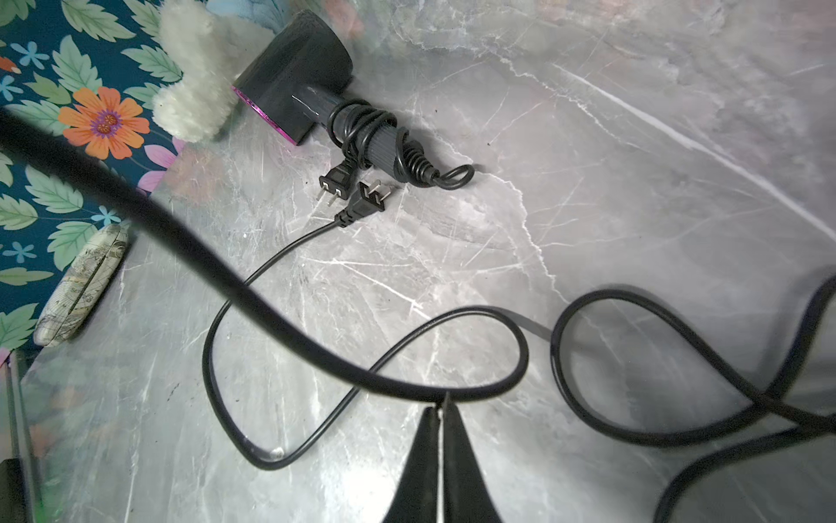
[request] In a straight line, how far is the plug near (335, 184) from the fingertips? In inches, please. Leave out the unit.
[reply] 8.6
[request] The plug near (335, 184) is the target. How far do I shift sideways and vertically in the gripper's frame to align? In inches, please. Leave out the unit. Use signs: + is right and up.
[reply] [-3.5, 0.9]
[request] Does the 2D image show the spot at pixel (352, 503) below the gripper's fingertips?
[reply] yes
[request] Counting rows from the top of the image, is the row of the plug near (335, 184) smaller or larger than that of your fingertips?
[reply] smaller
